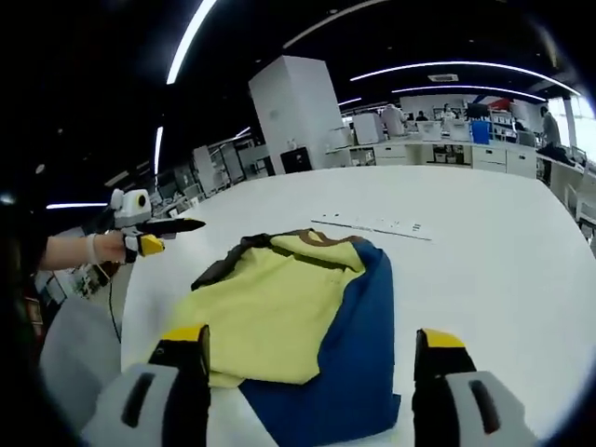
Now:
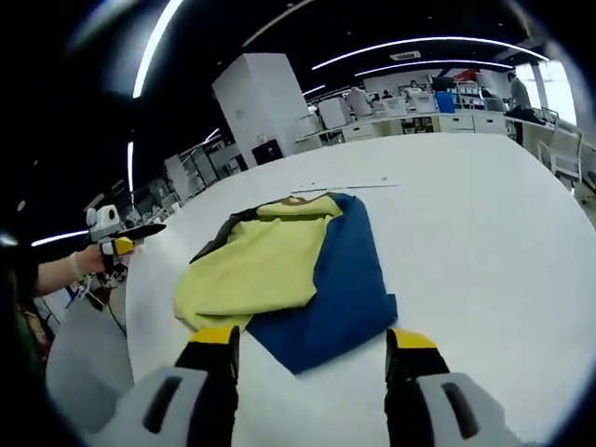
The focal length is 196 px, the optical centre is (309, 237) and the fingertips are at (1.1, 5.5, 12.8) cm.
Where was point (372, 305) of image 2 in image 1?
[375, 404]
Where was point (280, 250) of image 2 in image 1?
[289, 298]
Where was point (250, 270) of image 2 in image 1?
[252, 318]
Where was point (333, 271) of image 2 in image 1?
[342, 351]
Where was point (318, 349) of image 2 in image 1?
[313, 437]
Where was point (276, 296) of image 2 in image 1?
[273, 362]
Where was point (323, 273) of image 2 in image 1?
[330, 351]
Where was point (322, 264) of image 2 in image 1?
[331, 340]
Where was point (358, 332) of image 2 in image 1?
[358, 429]
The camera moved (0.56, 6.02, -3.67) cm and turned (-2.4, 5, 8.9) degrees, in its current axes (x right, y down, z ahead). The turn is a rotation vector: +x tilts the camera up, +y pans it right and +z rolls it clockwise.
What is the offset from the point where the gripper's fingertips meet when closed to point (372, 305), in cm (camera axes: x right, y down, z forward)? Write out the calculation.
Match in image 1: (375, 404)
Lens distortion: too large to triangulate
Depth by eye ≈ 14.6 cm
Right of the camera ≈ 5.0 cm
Down from the camera ≈ 5.5 cm
From the fingertips = (right, down, depth) − fingertips = (5.0, 5.5, 14.6) − (1.1, 5.5, 12.8) = (3.9, 0.0, 1.8) cm
Between the fingers? no
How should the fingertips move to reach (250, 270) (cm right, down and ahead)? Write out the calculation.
Match in image 1: (252, 318)
Lens distortion: too large to triangulate
Depth by eye ≈ 27.0 cm
Right of the camera ≈ -8.4 cm
Down from the camera ≈ 4.7 cm
From the fingertips = (right, down, depth) − fingertips = (-8.4, 4.7, 27.0) − (1.1, 5.5, 12.8) = (-9.5, -0.8, 14.2) cm
Between the fingers? no
